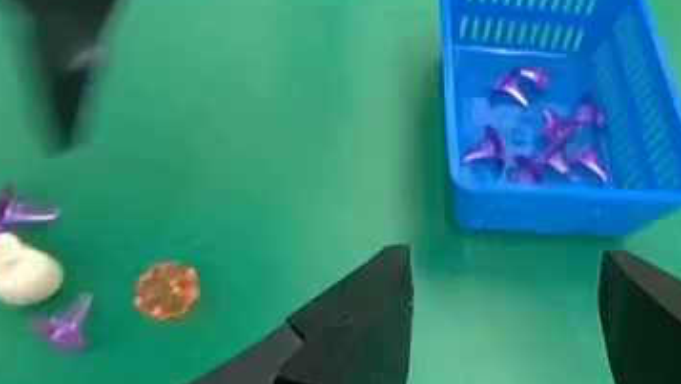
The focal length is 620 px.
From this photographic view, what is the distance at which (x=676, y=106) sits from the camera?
0.26 metres

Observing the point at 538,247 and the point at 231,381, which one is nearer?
the point at 231,381

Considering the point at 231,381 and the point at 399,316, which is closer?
the point at 231,381

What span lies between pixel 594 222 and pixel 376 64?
0.494ft

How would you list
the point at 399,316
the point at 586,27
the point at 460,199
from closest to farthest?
1. the point at 399,316
2. the point at 460,199
3. the point at 586,27

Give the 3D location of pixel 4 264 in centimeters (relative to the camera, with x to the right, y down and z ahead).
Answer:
(-12.4, 2.7, 26.1)

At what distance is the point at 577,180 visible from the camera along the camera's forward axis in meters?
0.30

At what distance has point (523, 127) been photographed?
322mm

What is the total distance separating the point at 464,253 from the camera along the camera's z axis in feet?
0.93

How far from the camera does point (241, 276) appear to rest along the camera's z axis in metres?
0.28

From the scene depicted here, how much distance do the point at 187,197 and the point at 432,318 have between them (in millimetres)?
123

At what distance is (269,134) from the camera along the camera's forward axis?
1.048 ft

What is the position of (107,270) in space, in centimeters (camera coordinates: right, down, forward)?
(-9.3, 3.2, 27.6)

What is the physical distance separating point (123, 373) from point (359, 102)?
16.7 cm

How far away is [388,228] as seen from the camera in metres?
0.29

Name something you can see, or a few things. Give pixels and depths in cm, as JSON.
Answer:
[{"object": "slotted blue tray", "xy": [666, 157], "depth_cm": 26.7}]

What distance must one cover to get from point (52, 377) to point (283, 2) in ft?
0.75

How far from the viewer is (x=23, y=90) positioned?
1.081 feet
